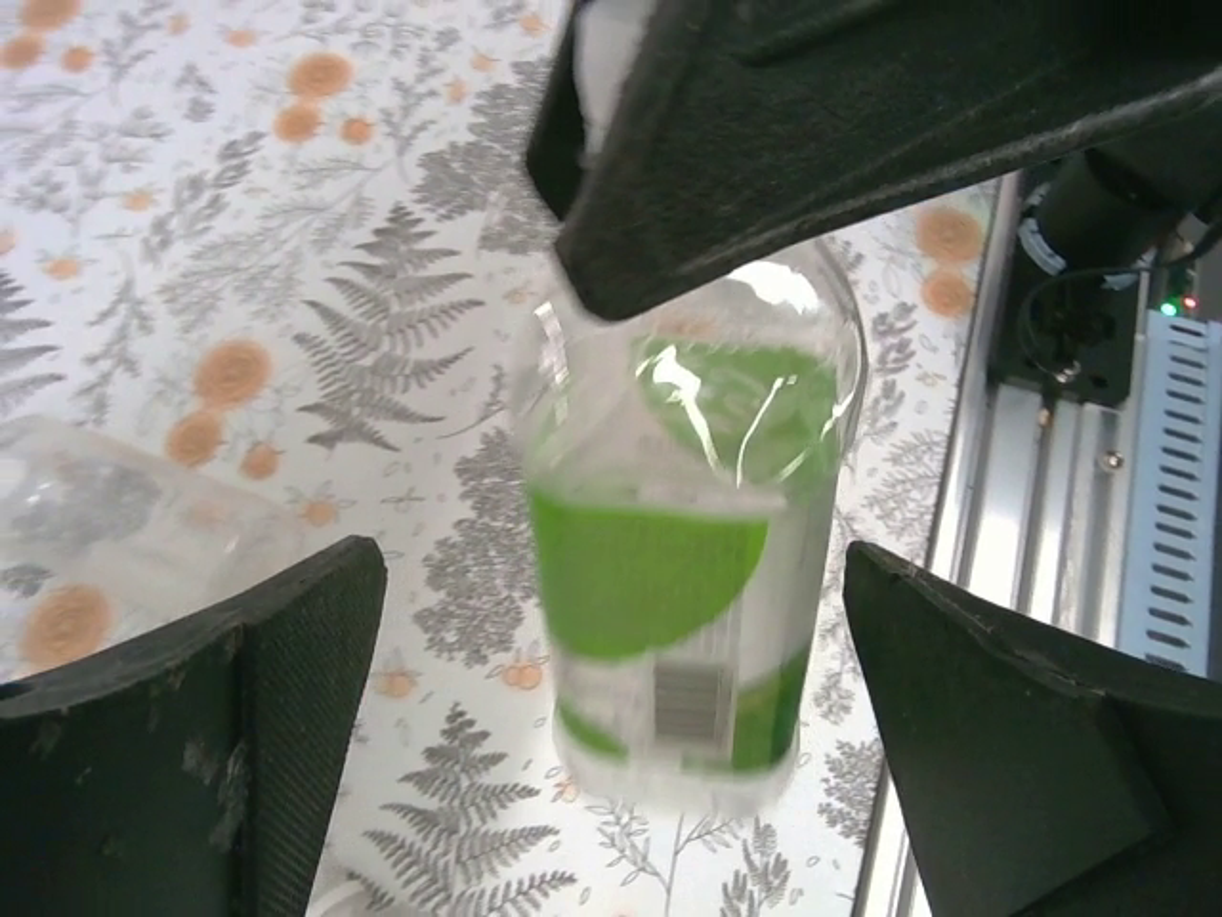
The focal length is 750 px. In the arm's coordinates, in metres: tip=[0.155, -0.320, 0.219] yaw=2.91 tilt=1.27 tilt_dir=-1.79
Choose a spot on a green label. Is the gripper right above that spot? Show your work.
Green label: at (678, 554)
Where the gripper would land: (610, 554)
Error right in the picture: about 0.013 m
Error up in the picture: about -0.006 m
Picture right, in the arm's axes = (cos(yaw), sin(yaw)) = (cos(2.91), sin(2.91)) = (-0.973, 0.230)
Picture up, in the arm's axes = (-sin(yaw), cos(yaw)) = (-0.230, -0.973)
Move = error right * picture right + error up * picture up = 0.013 * (-0.973, 0.230) + (-0.006) * (-0.230, -0.973) = (-0.011, 0.009) m
New position = tip + move = (0.155, -0.320) + (-0.011, 0.009) = (0.144, -0.311) m
Distance to move = sqrt((-0.011)^2 + 0.009^2) = 0.014 m
Lined up (within 0.02 m)? 0.014 < 0.02, so yes
